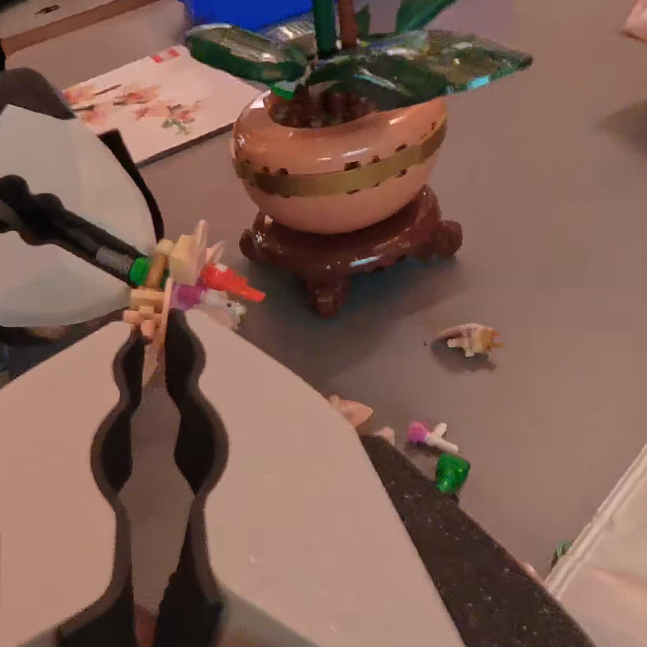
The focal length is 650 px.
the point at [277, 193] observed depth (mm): 254
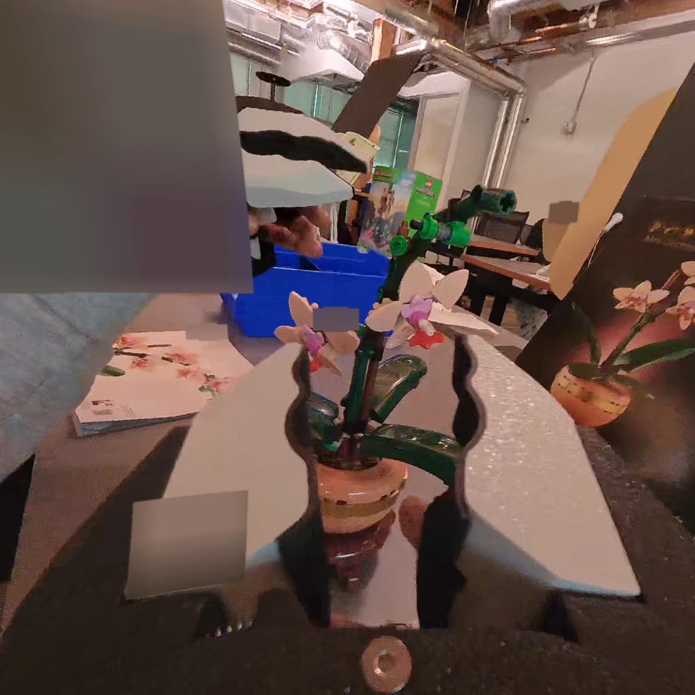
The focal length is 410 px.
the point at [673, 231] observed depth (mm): 317
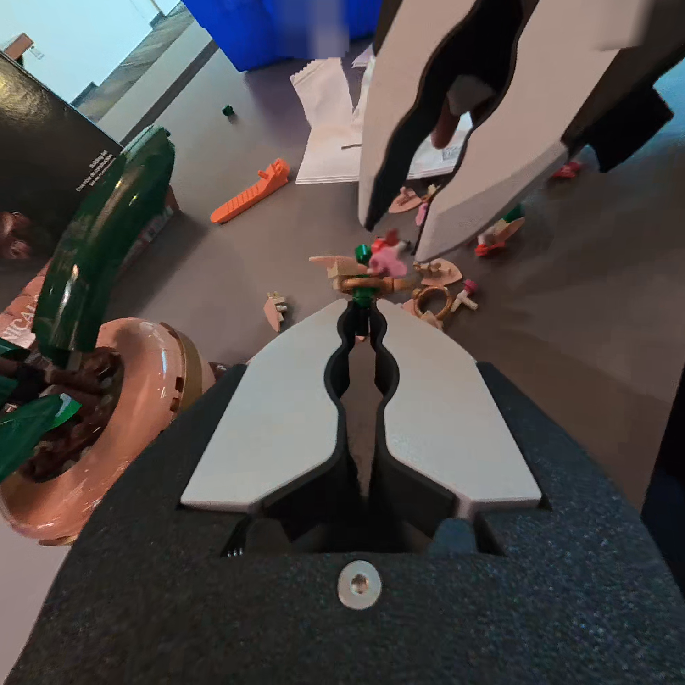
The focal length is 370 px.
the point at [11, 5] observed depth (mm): 3205
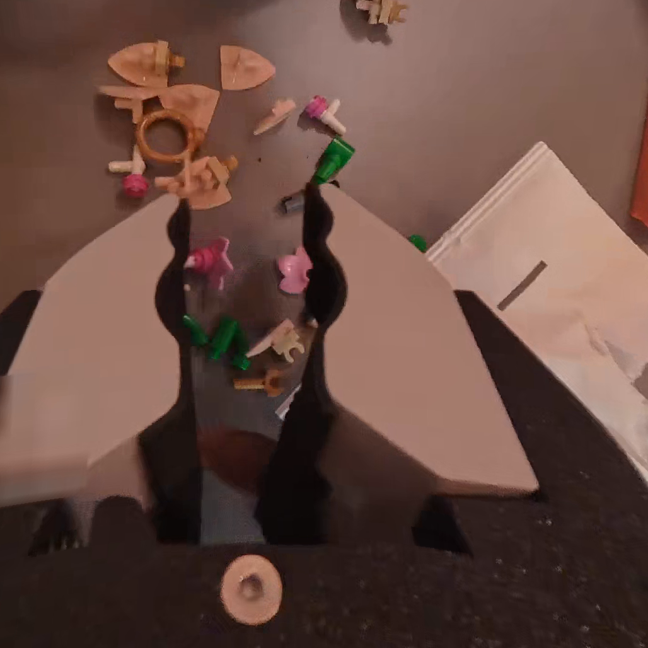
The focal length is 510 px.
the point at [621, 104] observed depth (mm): 204
